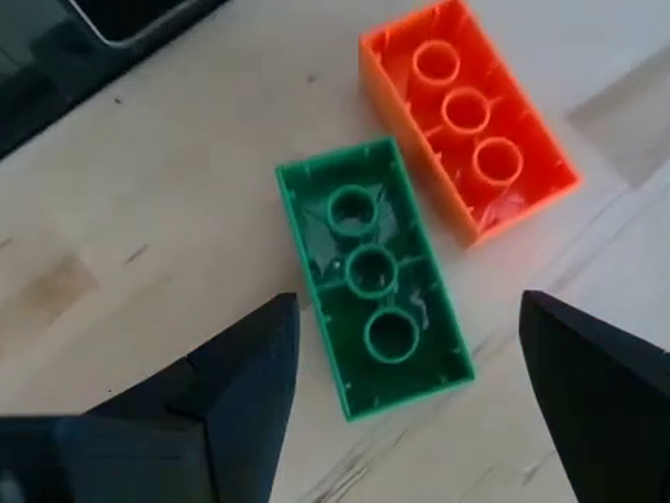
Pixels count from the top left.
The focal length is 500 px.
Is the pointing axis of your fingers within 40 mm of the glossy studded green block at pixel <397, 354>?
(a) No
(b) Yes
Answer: b
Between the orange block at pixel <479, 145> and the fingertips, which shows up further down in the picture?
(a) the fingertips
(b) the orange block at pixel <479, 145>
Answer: a
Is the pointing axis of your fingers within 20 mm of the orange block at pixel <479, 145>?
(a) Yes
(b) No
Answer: b
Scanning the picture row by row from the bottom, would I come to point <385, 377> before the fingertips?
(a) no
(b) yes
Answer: b
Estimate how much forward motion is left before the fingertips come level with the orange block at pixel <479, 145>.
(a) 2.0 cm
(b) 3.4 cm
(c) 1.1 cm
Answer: b
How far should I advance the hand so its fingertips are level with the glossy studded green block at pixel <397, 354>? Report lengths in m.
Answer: 0.007 m.
